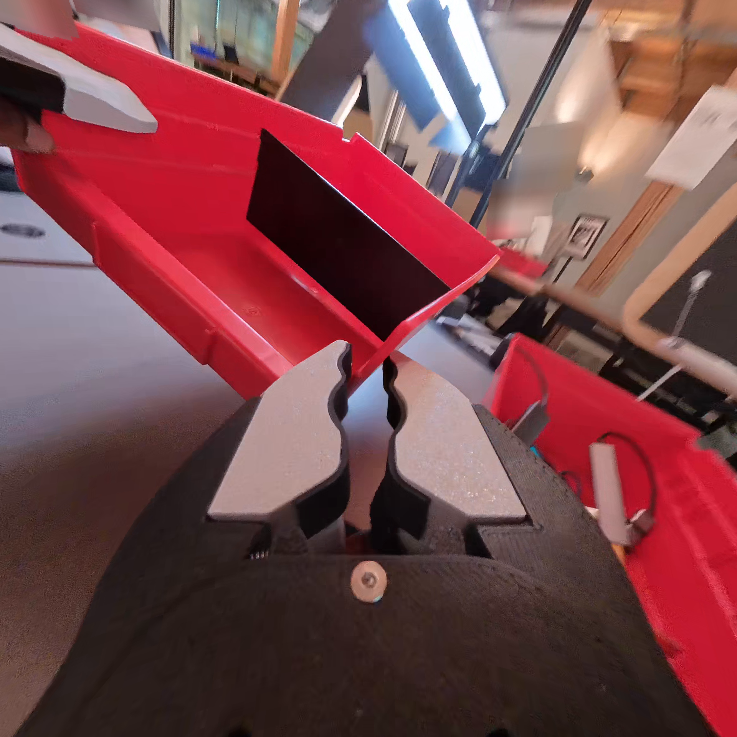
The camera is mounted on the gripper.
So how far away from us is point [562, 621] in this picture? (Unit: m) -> Measured from the camera, point [562, 621] is 0.046 m away.
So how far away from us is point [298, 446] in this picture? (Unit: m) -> Measured from the camera, point [298, 446] is 0.079 m away.
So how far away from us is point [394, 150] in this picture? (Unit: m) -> Measured from the camera, point [394, 150] is 3.294 m away.
